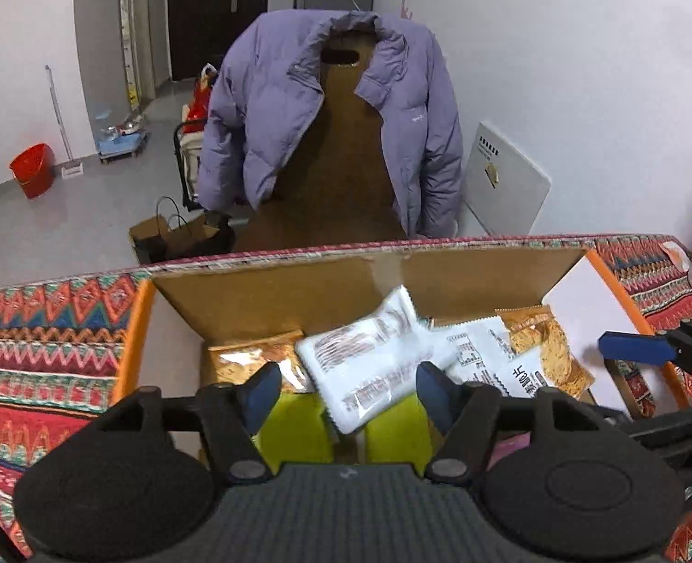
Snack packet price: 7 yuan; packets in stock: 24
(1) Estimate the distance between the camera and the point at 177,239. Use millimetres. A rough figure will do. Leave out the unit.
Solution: 941
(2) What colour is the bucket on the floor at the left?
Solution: The bucket is red.
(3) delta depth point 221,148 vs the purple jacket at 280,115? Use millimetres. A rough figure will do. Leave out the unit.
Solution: 120
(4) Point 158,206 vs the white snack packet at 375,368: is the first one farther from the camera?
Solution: Yes
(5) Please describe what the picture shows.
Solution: A black robotic gripper is positioned over an open box of packaged items on a patterned cloth, with a jacket hung over a chair in the background.
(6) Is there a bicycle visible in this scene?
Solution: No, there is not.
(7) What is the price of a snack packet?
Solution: 7 yuan
